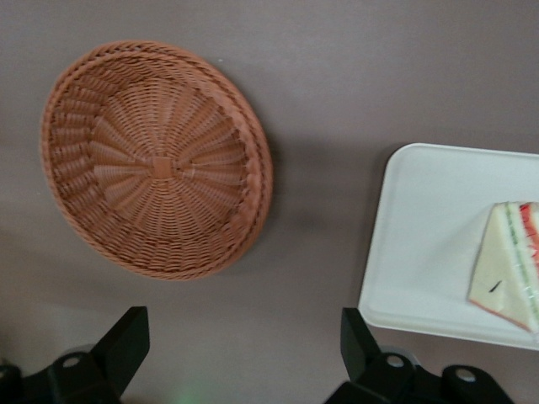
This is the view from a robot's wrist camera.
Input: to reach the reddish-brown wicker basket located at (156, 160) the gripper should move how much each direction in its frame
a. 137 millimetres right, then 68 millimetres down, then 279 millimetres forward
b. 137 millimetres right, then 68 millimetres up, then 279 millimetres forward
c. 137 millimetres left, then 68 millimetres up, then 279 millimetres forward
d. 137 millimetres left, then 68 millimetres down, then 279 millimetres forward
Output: c.
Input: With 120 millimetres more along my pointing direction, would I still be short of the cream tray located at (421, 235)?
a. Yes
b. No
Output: a.
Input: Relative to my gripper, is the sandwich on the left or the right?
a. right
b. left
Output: a.
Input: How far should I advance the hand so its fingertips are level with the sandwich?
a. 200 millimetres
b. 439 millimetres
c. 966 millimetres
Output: a.
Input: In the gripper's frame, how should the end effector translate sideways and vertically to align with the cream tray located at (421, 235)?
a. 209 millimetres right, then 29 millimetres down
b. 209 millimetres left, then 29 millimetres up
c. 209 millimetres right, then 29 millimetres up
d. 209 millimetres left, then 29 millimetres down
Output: a.
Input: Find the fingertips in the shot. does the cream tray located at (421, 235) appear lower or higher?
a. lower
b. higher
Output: b.
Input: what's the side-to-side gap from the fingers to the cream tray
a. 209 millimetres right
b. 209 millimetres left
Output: a.
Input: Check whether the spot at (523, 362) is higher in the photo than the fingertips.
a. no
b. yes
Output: a.
